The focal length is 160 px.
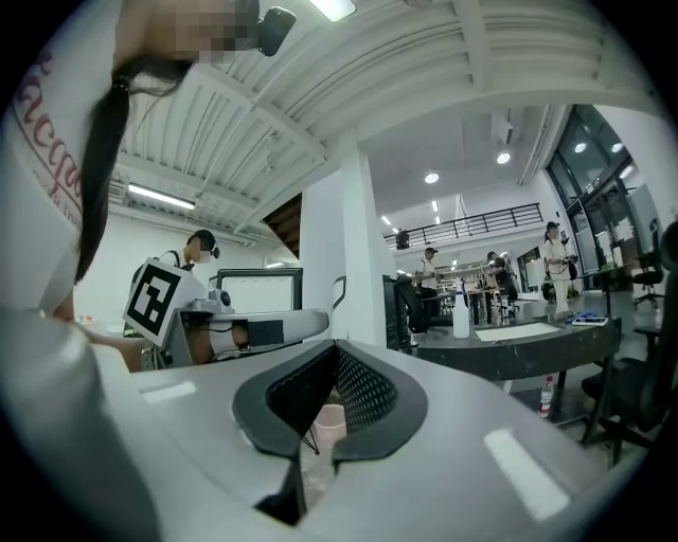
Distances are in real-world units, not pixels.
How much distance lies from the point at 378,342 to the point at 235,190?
2996 millimetres

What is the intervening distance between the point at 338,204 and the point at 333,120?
997 mm

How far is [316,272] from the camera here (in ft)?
6.184

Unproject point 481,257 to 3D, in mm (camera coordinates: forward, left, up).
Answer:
(5075, -5569, 400)

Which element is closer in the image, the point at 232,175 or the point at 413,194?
the point at 232,175

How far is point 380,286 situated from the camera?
3.967 feet

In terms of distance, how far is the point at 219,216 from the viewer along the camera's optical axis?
294.4 cm

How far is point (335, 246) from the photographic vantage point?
6.293 feet

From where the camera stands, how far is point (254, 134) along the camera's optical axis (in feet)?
4.537

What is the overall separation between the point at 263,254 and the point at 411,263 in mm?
5457

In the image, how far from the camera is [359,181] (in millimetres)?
1260

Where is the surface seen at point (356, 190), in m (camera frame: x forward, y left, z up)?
(1.266, -0.142, 0.658)

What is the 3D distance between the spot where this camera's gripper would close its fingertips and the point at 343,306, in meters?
1.646

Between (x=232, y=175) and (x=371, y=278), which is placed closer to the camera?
(x=371, y=278)

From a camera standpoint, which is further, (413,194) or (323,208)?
(413,194)

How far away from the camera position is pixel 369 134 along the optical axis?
130.5 centimetres

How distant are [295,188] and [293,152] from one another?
48.9cm

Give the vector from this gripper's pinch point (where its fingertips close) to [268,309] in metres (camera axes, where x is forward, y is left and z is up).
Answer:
(0.501, 0.281, -0.116)

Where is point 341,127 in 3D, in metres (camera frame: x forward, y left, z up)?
(1.426, -0.022, 1.544)

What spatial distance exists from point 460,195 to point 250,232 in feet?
26.688

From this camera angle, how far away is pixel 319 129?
144.3 centimetres

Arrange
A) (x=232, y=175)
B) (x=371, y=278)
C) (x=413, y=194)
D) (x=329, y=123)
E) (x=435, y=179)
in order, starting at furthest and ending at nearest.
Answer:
(x=413, y=194)
(x=435, y=179)
(x=232, y=175)
(x=329, y=123)
(x=371, y=278)

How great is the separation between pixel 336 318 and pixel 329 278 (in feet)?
1.512

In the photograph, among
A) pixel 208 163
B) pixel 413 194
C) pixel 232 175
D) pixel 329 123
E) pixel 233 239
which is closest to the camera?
pixel 329 123

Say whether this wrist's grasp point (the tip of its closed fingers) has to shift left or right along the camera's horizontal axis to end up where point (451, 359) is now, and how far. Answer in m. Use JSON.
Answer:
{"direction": "right", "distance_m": 0.448}

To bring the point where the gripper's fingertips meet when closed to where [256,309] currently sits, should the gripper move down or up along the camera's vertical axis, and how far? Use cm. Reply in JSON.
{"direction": "down", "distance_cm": 11.9}

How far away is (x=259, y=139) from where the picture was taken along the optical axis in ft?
4.754
